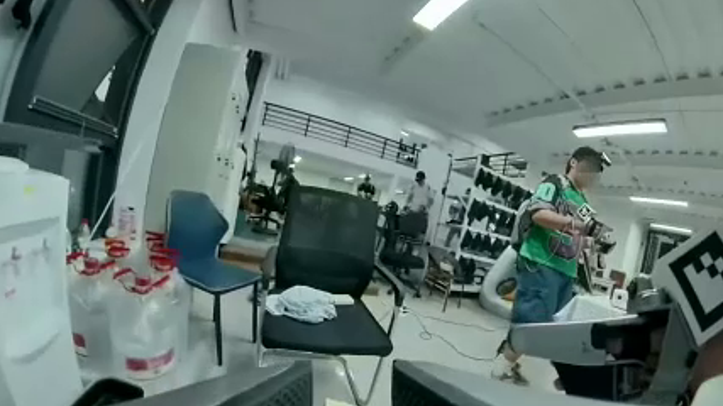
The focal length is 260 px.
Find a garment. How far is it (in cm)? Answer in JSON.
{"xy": [302, 301], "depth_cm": 95.6}
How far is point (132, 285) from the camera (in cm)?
73.8
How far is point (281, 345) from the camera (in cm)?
79.9
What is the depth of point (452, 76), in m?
2.915
